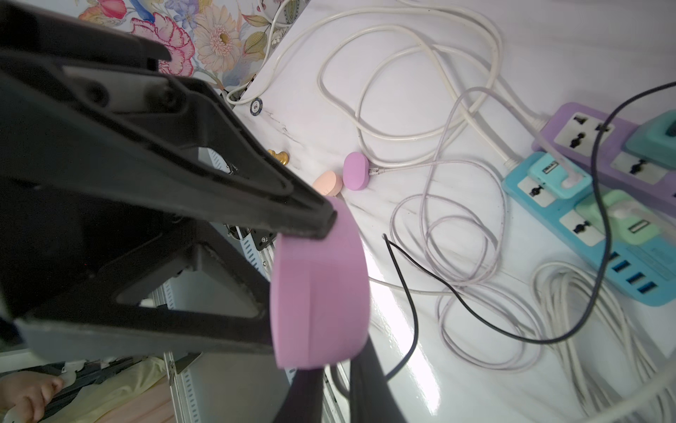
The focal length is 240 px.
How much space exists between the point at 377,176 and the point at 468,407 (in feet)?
1.02

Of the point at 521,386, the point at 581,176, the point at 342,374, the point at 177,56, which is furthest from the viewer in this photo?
the point at 177,56

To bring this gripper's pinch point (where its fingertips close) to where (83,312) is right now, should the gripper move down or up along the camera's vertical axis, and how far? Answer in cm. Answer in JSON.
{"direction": "up", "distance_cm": 2.2}

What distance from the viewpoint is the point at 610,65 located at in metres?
0.26

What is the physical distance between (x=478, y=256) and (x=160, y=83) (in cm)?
35.1

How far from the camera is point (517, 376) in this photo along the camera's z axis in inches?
10.90

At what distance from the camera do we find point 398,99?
14.78 inches

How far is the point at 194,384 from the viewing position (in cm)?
59.9

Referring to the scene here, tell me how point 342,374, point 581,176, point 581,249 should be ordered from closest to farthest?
point 581,176 → point 581,249 → point 342,374

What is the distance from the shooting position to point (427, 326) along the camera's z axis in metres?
0.33

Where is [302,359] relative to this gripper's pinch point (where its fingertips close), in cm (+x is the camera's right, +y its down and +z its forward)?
(-0.8, -1.4, -3.6)

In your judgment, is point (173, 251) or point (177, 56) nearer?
point (173, 251)

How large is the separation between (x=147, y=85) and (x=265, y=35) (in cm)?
61.2

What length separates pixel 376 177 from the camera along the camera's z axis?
0.39 m

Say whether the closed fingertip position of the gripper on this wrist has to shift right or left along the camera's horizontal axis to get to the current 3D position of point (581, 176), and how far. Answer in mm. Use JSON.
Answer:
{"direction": "right", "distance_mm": 217}

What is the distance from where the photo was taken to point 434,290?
0.33 meters

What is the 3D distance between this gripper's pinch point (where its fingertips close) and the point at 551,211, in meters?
0.28

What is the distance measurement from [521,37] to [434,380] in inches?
17.00

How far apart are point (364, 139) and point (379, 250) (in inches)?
6.88

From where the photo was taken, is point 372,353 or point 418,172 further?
point 418,172

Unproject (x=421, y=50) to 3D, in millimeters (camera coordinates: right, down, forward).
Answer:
(140, -216, 359)

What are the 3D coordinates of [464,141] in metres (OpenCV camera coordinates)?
(0.184, -0.078, 0.322)

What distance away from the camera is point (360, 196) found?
39.9 cm

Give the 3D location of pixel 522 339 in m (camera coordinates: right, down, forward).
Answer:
(0.218, 0.145, 0.267)

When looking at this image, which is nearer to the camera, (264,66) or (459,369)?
(459,369)

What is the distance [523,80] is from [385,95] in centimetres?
17.9

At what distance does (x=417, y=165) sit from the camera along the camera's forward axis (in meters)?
0.35
